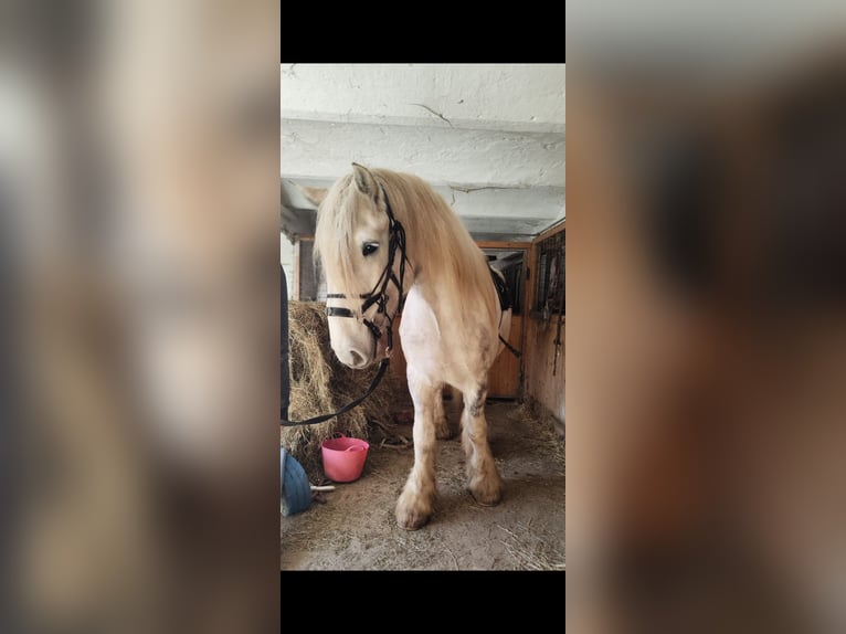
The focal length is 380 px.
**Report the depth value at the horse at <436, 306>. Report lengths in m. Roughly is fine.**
approx. 2.15 m

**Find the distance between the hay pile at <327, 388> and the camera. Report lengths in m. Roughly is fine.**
approx. 1.97 m

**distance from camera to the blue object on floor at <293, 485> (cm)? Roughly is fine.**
approx. 188 cm

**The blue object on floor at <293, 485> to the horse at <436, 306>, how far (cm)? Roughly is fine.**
approx. 117 cm

